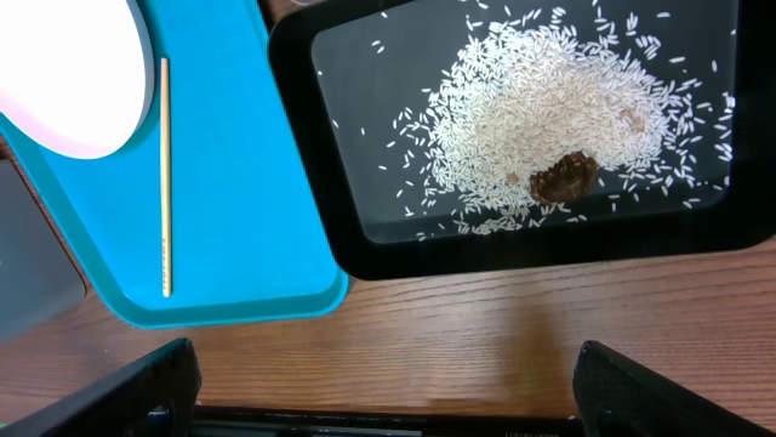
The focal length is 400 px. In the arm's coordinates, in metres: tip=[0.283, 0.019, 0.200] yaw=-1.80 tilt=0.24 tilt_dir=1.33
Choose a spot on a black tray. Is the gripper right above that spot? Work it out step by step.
Black tray: pixel (378, 249)
Going straight down, the gripper lands at: (457, 149)
Offset right in the image ≈ -0.056 m
Offset up in the image ≈ -0.086 m
Image right, in the arm's axes = (cos(yaw), sin(yaw)) = (cos(-1.80), sin(-1.80)) = (-0.227, -0.974)
Image up, in the arm's axes = (-sin(yaw), cos(yaw)) = (0.974, -0.227)
Move = offset right × image right + offset up × image up = -0.056 × (-0.227, -0.974) + (-0.086) × (0.974, -0.227) = (-0.071, 0.074) m
Goal = tip + move = (0.283, 0.019) + (-0.071, 0.074) = (0.212, 0.093) m
Distance to move = √((-0.071)² + 0.074²) = 0.103 m
Lined up (within 0.02 m)? 0.103 ≥ 0.02, so no
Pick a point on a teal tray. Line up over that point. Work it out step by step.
Teal tray: pixel (257, 272)
Going straight down, the gripper lands at: (457, 149)
Offset right in the image ≈ -0.176 m
Offset up in the image ≈ -0.130 m
Image right, in the arm's axes = (cos(yaw), sin(yaw)) = (cos(-1.80), sin(-1.80)) = (-0.227, -0.974)
Image up, in the arm's axes = (-sin(yaw), cos(yaw)) = (0.974, -0.227)
Move = offset right × image right + offset up × image up = -0.176 × (-0.227, -0.974) + (-0.130) × (0.974, -0.227) = (-0.087, 0.201) m
Goal = tip + move = (0.283, 0.019) + (-0.087, 0.201) = (0.196, 0.220) m
Distance to move = √((-0.087)² + 0.201²) = 0.219 m
Lined up before the move (within 0.02 m)? 0.219 ≥ 0.02, so no
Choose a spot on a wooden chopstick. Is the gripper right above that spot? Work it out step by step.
Wooden chopstick: pixel (165, 62)
Going straight down, the gripper lands at: (457, 149)
Offset right in the image ≈ -0.228 m
Offset up in the image ≈ 0.055 m
Image right, in the arm's axes = (cos(yaw), sin(yaw)) = (cos(-1.80), sin(-1.80)) = (-0.227, -0.974)
Image up, in the arm's axes = (-sin(yaw), cos(yaw)) = (0.974, -0.227)
Move = offset right × image right + offset up × image up = -0.228 × (-0.227, -0.974) + 0.055 × (0.974, -0.227) = (0.105, 0.210) m
Goal = tip + move = (0.283, 0.019) + (0.105, 0.210) = (0.388, 0.229) m
Distance to move = √(0.105² + 0.210²) = 0.235 m
Lined up (within 0.02 m)? 0.235 ≥ 0.02, so no
